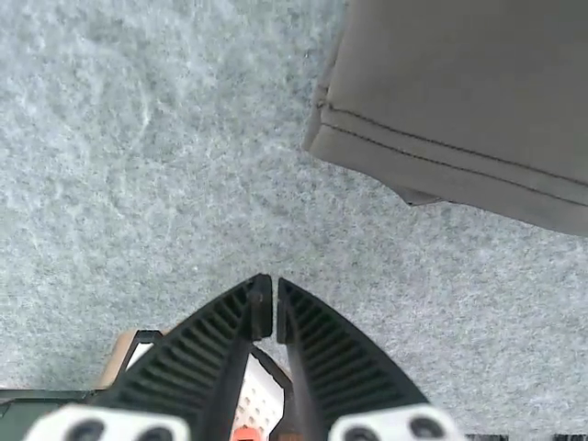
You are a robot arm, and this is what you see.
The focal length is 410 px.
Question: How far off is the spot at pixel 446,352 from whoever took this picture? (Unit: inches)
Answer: The z-distance from the camera to the spot at pixel 446,352 is 10.1 inches.

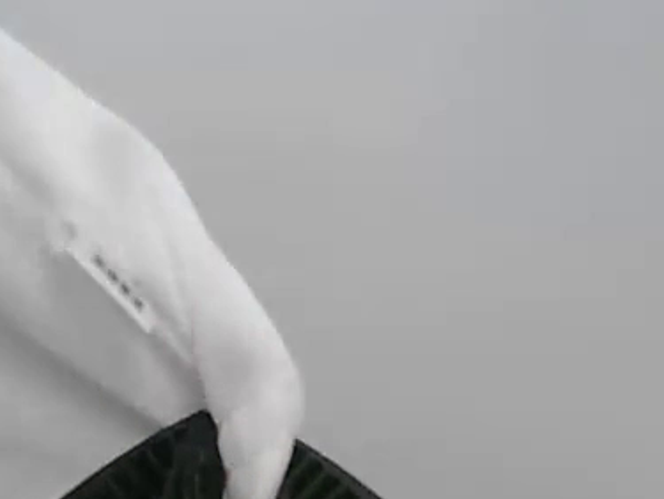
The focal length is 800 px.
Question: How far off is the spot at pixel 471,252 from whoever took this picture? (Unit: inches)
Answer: The z-distance from the camera to the spot at pixel 471,252 is 18.3 inches.

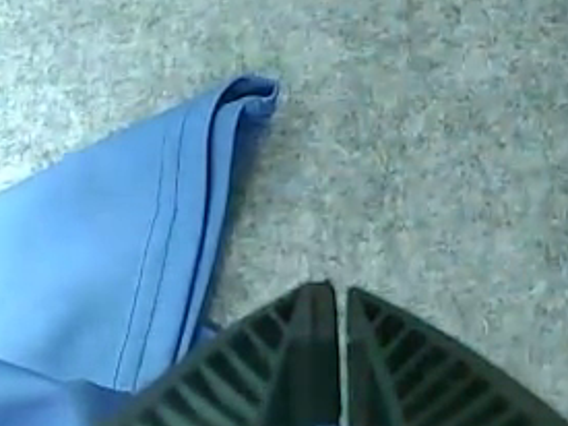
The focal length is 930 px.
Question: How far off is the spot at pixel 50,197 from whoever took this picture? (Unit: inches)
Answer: The z-distance from the camera to the spot at pixel 50,197 is 12.8 inches.

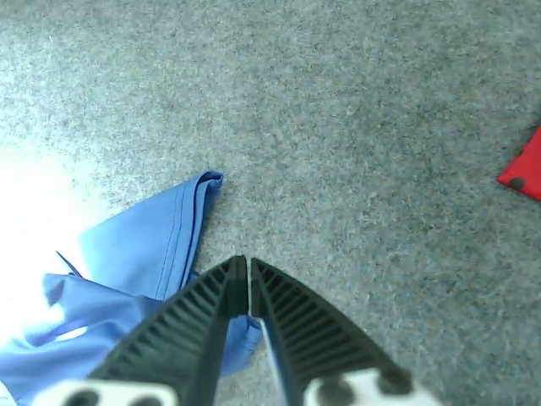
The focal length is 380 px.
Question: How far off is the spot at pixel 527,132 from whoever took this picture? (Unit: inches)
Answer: The z-distance from the camera to the spot at pixel 527,132 is 11.2 inches.

